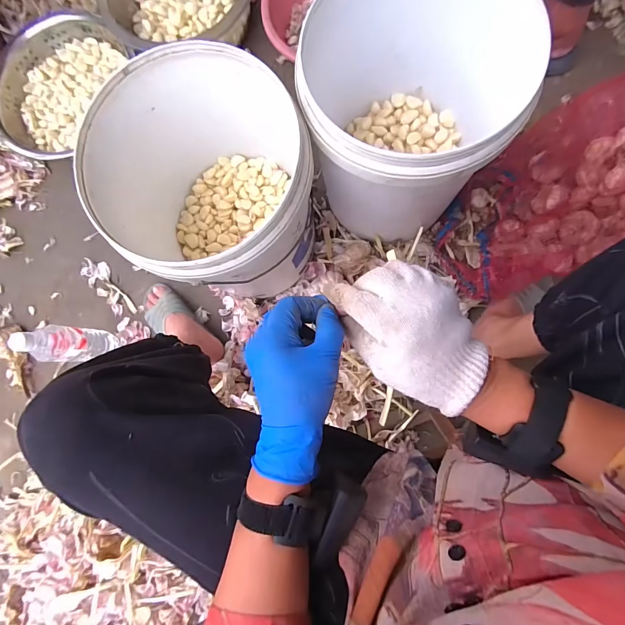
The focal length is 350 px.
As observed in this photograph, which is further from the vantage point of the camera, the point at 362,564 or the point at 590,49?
the point at 590,49

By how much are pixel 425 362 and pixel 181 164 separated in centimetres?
58.6

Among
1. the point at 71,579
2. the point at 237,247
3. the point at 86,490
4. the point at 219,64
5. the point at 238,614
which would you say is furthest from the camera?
the point at 71,579

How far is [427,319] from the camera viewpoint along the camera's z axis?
263mm

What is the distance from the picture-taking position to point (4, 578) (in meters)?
0.741

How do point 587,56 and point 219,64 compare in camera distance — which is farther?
point 587,56

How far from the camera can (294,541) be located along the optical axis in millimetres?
266

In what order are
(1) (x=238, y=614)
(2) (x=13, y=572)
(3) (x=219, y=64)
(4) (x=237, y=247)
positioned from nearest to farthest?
(1) (x=238, y=614) → (4) (x=237, y=247) → (3) (x=219, y=64) → (2) (x=13, y=572)

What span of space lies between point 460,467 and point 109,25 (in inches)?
40.94

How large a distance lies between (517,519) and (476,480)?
4.6 cm

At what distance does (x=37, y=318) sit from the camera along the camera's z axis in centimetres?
83.1

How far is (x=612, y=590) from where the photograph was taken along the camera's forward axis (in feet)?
0.588

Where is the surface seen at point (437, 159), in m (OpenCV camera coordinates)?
(0.151, -0.186, 0.424)

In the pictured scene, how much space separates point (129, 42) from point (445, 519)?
1.030 metres

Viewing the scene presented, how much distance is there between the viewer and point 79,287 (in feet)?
2.717

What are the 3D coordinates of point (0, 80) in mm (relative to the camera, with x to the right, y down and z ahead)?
(-716, -533, 803)

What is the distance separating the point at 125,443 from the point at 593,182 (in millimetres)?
882

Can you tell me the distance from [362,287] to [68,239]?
85.6cm

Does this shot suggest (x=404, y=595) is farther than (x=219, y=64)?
No

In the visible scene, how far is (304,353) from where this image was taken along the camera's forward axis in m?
0.280

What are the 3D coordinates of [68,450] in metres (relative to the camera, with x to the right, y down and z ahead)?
(-0.208, 0.117, 0.298)

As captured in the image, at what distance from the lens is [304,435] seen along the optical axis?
273 millimetres

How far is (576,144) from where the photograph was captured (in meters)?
0.681
